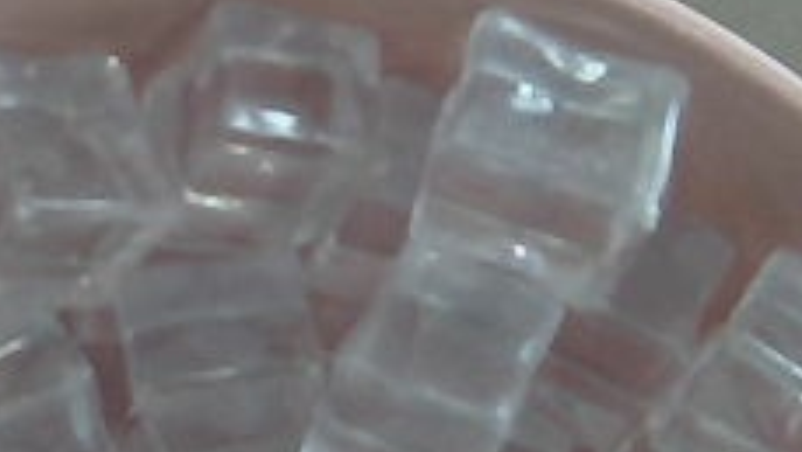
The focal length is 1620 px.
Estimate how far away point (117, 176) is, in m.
0.18
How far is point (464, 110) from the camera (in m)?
0.18
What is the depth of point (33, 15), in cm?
17.4
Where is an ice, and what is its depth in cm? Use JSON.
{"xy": [551, 145], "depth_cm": 17.6}
